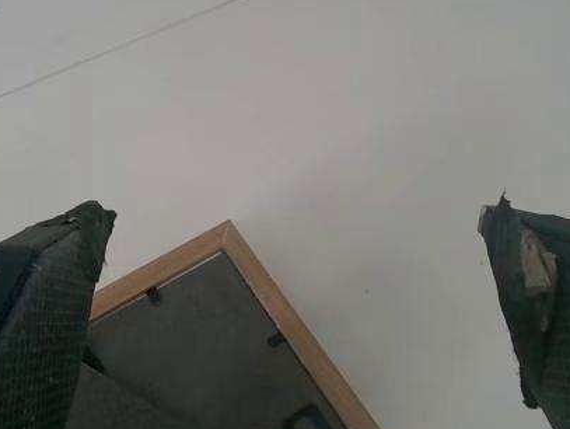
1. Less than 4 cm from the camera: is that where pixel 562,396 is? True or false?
false
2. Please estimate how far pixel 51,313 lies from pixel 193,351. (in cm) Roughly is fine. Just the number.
10
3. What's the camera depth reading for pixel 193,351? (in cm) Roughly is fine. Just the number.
17
